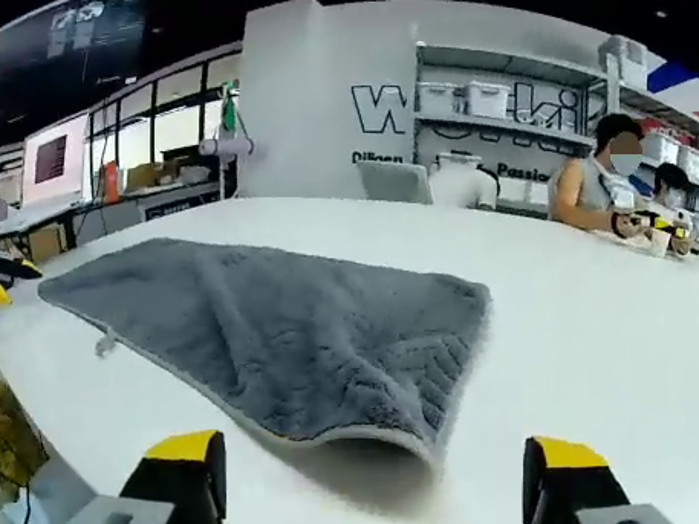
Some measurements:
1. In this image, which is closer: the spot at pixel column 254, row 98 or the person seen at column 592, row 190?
person seen at column 592, row 190
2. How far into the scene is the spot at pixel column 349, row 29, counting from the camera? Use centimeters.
243.6
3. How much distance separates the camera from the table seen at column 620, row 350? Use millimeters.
245
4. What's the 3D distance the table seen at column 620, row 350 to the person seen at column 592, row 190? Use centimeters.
124.0
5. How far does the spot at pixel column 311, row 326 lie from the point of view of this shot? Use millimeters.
288
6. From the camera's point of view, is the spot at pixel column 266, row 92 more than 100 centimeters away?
Yes
